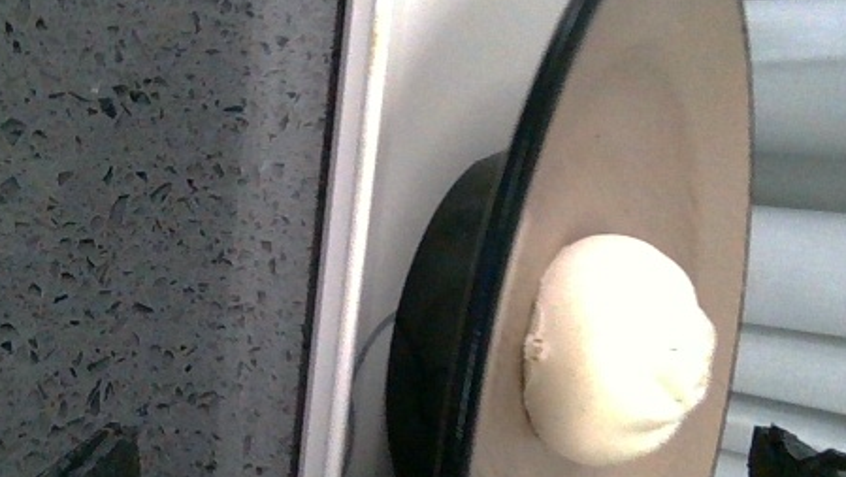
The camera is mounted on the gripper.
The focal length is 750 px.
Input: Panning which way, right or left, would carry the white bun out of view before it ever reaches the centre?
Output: Left
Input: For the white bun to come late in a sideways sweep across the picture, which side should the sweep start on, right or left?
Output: Left
